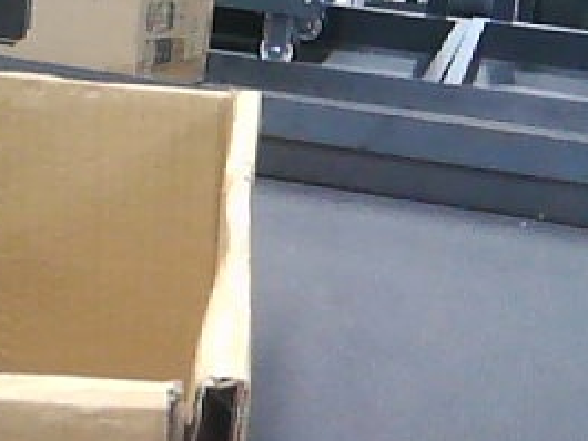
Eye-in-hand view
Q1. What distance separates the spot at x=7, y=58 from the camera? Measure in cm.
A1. It's 102.8 centimeters away.

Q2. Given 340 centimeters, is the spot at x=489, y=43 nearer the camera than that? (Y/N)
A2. Y

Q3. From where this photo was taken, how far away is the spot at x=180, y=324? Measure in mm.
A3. I'd say 601 millimeters.

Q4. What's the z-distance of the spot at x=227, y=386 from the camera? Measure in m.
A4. 0.289 meters, roughly.

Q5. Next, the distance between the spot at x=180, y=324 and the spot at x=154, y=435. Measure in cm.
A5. approx 32.0 centimeters

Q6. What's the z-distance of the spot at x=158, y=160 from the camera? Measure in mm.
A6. The camera is 568 millimeters from the spot at x=158, y=160.

